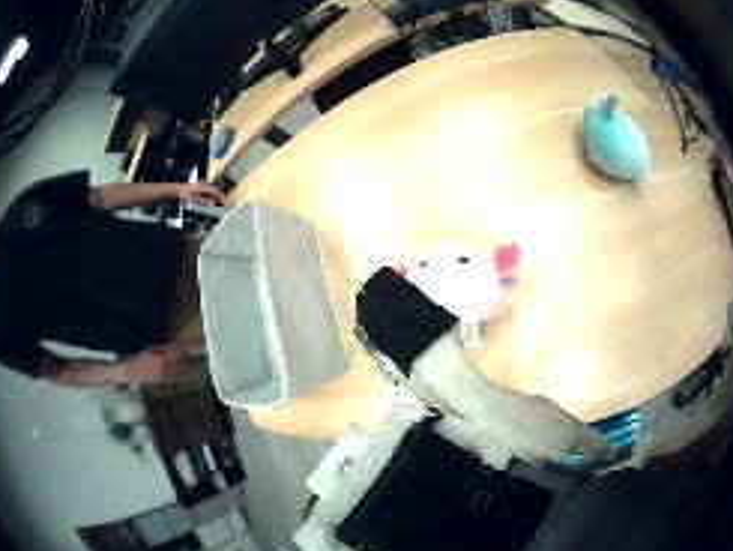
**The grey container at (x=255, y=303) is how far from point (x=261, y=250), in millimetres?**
258 mm

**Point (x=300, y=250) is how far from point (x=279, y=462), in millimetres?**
2038 mm

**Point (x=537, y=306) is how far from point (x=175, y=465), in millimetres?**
2693 mm

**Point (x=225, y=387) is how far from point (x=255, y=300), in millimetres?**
224 mm

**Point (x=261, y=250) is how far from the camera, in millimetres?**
316 mm

